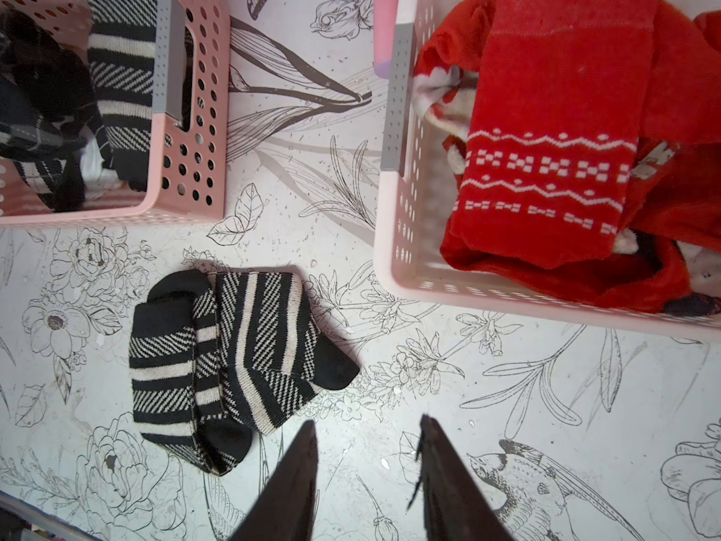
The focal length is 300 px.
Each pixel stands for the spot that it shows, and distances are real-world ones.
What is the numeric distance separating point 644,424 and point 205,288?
13.76 inches

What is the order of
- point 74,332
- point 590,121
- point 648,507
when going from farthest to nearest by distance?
point 74,332, point 648,507, point 590,121

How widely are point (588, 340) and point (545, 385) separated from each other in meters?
0.043

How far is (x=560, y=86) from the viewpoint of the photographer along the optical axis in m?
0.147

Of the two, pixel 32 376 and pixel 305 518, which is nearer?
pixel 305 518

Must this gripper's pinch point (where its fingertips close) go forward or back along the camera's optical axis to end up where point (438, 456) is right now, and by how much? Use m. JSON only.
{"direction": "back", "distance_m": 0.019}

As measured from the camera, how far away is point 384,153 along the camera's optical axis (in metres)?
0.169

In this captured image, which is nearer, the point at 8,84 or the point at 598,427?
the point at 598,427

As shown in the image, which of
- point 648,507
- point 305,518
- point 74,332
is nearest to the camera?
point 305,518

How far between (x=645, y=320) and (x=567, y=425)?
115mm

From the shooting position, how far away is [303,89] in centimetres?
27.6

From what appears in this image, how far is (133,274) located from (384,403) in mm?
278

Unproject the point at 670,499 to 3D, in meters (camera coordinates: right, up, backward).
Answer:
(0.207, -0.142, -0.199)

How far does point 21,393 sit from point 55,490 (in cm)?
10.5

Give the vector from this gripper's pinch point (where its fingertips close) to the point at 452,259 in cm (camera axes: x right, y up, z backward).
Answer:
(5.7, 5.6, -10.0)

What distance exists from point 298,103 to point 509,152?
19.8cm

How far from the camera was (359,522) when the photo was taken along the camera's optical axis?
9.89 inches

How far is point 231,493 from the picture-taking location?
0.281 metres

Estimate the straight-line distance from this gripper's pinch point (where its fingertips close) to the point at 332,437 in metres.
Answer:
0.184

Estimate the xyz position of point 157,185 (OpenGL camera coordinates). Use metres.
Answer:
(-0.137, 0.054, -0.207)

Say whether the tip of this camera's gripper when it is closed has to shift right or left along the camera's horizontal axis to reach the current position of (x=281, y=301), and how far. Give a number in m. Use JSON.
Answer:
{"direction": "left", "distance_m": 0.068}

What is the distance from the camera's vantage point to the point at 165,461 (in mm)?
300

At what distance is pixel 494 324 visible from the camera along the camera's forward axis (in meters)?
0.230

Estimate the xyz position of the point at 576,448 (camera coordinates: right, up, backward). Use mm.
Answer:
(154, -118, -214)

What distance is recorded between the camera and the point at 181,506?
0.294 m

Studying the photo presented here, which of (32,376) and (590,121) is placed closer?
(590,121)

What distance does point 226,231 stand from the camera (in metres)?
0.291
